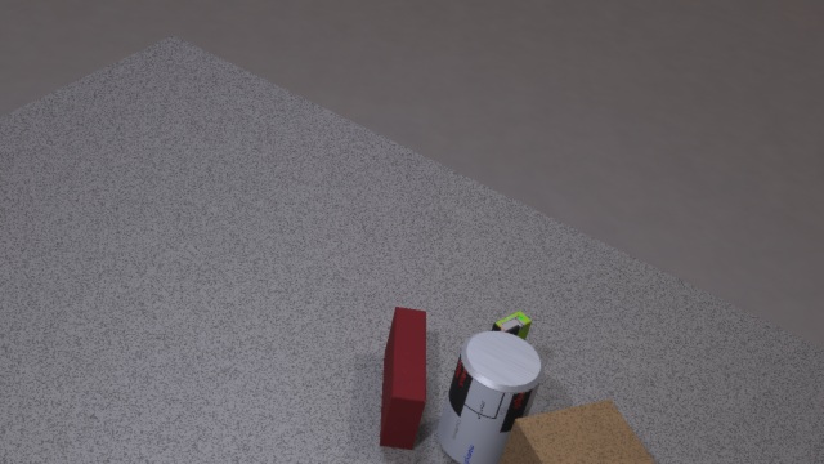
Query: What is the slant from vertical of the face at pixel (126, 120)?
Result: 90°
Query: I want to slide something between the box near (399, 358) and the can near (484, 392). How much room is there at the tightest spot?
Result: 0.9 inches
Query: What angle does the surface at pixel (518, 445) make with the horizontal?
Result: 90°
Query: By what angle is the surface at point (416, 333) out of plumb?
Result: 90°
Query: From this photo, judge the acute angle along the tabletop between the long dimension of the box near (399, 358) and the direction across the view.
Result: 89°
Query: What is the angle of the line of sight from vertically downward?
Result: 53°
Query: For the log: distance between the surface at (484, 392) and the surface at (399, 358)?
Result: 3.8 inches
